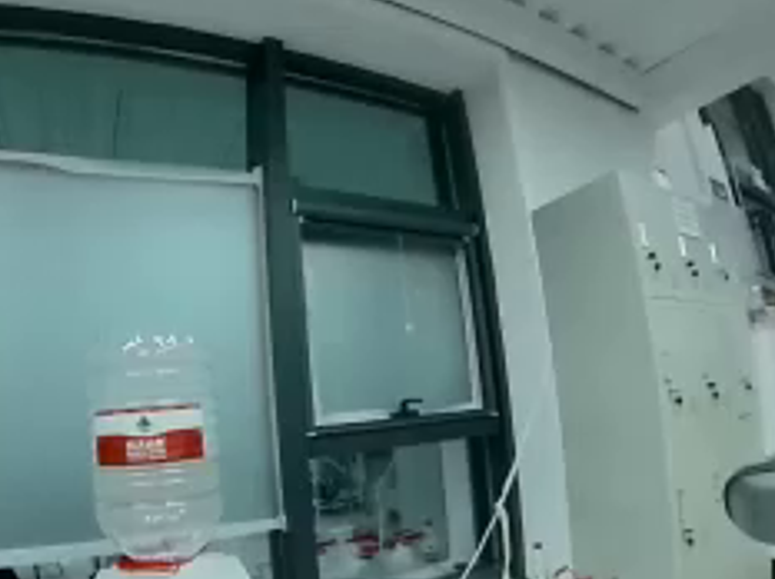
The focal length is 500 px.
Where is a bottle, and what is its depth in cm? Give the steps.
Location: (148, 474)
Endpoints: (95, 455), (215, 449)
Apparent size = √((215 − 95)² + (455 − 449)²) = 120 px
Real size ≈ 20.6 cm
Depth = focal length × real size ÷ apparent size = 500 × 20.6 ÷ 120 = 85.8 cm
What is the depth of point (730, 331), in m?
1.624
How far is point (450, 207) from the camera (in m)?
2.076
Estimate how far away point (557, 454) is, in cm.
168.1
